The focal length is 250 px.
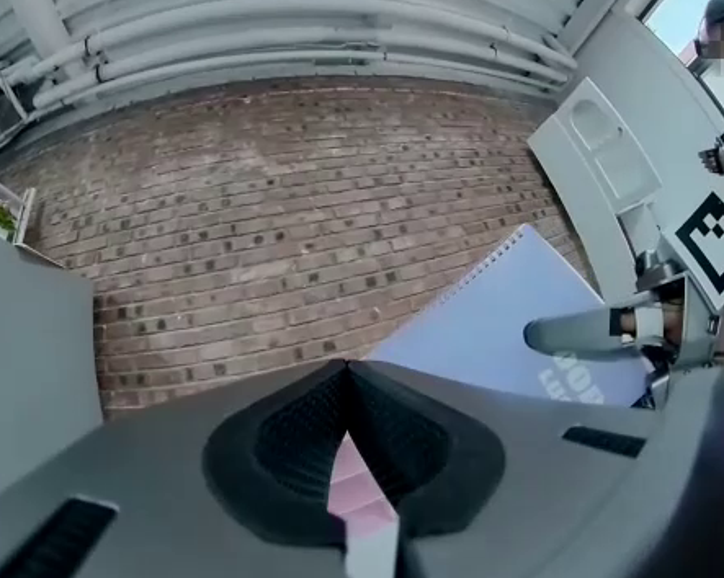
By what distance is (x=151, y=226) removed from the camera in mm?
743

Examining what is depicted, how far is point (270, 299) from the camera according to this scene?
804 mm

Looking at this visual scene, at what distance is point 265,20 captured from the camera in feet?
2.181

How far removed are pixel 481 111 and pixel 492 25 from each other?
56.4 centimetres

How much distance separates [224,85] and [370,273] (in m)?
1.252

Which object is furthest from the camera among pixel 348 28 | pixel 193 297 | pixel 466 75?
pixel 466 75

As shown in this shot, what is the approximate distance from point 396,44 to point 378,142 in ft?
2.078

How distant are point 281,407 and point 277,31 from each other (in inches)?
55.78

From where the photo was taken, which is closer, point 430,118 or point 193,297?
point 193,297

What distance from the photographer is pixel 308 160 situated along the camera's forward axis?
0.926 meters

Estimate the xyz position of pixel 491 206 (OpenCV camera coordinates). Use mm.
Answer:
(633, -380, 1079)

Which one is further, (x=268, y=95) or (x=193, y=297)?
(x=268, y=95)

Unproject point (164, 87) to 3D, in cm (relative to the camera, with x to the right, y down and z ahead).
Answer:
(-105.5, -100.9, 79.6)

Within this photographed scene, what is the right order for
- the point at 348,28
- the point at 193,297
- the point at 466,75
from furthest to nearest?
1. the point at 466,75
2. the point at 348,28
3. the point at 193,297

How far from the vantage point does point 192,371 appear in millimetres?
708

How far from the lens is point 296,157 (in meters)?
0.917

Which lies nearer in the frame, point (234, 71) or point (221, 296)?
point (221, 296)

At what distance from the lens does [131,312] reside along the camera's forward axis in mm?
684

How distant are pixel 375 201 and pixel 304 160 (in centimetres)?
34.8

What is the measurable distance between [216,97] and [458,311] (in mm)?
1441

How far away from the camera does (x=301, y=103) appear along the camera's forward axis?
38.58 inches

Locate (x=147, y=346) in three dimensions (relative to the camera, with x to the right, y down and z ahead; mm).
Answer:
(-710, 228, 683)

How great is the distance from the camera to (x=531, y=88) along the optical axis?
1479 mm
